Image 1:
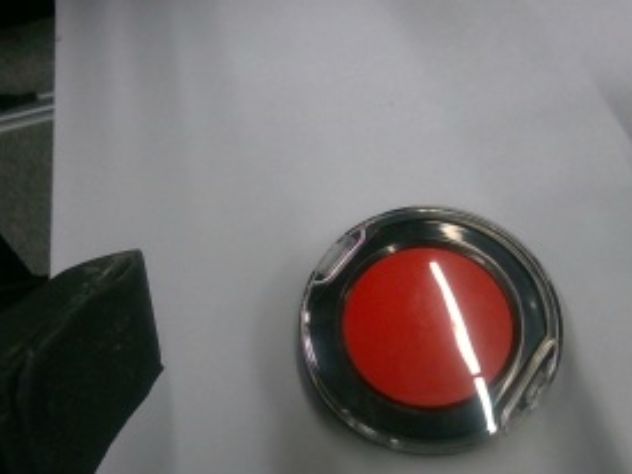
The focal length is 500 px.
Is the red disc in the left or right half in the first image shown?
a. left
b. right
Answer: b
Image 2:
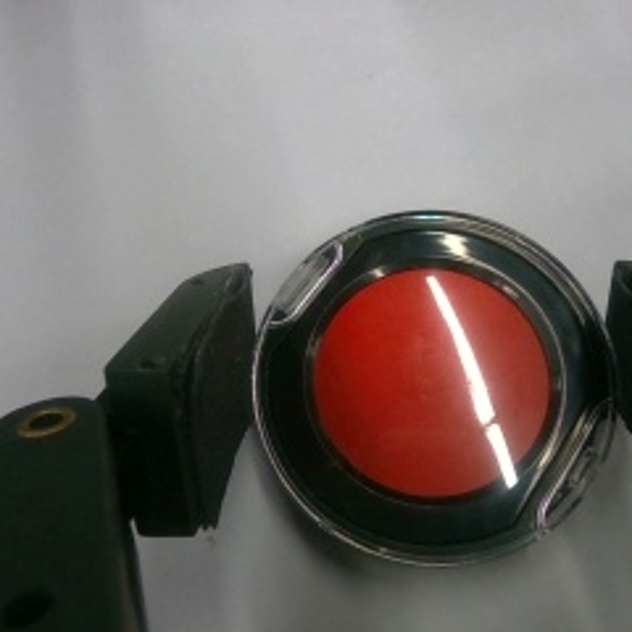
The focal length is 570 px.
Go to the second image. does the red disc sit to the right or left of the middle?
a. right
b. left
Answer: a
